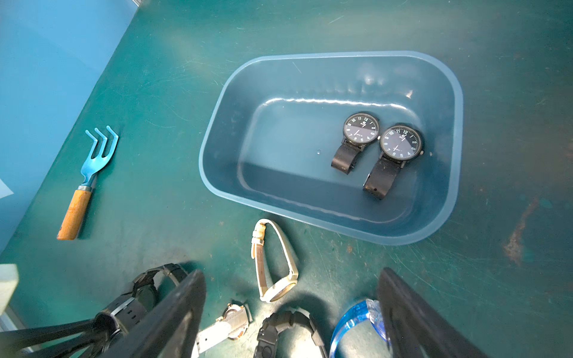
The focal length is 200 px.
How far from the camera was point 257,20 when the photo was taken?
0.37m

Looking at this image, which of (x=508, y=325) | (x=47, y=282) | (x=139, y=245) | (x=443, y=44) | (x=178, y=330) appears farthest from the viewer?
(x=47, y=282)

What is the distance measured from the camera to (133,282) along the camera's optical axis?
0.787 feet

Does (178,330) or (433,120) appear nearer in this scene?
(178,330)

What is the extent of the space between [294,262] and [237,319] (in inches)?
3.14

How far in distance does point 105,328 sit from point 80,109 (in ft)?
1.68

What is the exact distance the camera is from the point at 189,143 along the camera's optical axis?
0.34 metres

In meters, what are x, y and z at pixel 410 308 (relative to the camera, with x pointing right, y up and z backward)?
(0.045, -0.046, -0.072)

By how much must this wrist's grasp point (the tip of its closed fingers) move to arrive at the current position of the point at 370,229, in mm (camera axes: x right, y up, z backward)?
(87, -4, -111)

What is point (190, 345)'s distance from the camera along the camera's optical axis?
0.277 feet

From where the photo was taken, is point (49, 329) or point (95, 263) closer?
point (49, 329)

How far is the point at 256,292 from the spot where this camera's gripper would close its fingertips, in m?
0.16

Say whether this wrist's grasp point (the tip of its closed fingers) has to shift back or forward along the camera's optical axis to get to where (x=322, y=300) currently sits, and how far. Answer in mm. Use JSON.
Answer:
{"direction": "forward", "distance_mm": 114}

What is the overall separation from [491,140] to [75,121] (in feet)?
2.54

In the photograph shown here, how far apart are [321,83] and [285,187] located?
0.13 meters

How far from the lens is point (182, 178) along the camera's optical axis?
320mm

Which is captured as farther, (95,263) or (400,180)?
(95,263)

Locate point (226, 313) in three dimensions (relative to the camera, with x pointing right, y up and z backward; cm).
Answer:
(-6.7, -14.9, -22.9)

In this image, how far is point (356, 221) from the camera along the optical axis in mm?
218

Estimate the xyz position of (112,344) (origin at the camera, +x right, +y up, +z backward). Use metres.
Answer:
(-0.179, -0.165, -0.207)

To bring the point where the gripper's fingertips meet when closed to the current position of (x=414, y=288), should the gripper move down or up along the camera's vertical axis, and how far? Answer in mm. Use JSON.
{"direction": "down", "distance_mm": 51}

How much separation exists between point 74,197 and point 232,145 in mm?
330

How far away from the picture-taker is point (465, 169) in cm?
20.2

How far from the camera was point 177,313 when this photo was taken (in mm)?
75

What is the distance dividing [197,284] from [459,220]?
0.23m

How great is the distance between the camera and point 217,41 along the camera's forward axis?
39.5 centimetres

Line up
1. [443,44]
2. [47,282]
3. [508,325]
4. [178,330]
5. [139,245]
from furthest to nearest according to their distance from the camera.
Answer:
[47,282] > [139,245] > [443,44] > [508,325] > [178,330]
